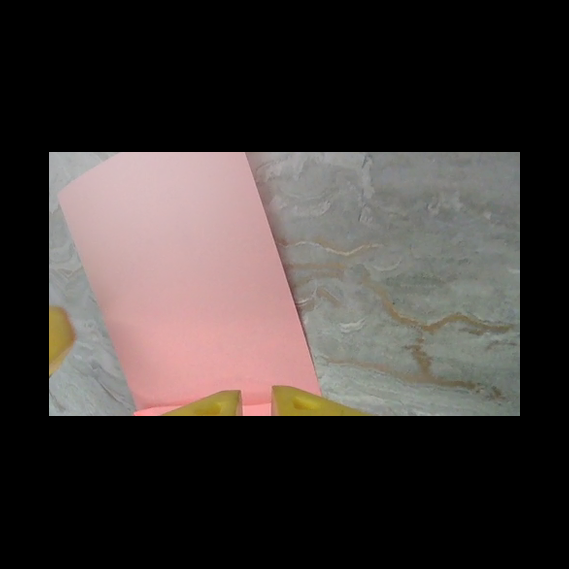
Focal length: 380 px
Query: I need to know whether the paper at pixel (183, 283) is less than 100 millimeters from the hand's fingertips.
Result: Yes.
